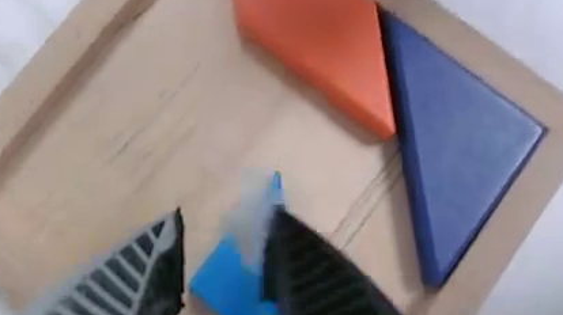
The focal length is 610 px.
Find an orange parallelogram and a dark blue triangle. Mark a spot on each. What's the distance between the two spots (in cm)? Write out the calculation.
Orange parallelogram: pixel (308, 15), depth ≈ 15.6 cm
Dark blue triangle: pixel (457, 137), depth ≈ 15.0 cm
Gap in the image plane ≈ 4.7 cm
Depth gap = 15.6 - 15.0 = 0.6 cm
Straight-line distance = √(gap in the image plane² + depth gap²) = √(4.7² + 0.6²) = 4.7 cm
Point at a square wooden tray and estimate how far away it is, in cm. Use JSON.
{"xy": [56, 63], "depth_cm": 15.9}
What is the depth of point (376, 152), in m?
0.157
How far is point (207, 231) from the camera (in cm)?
15.3
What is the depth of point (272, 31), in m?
0.155
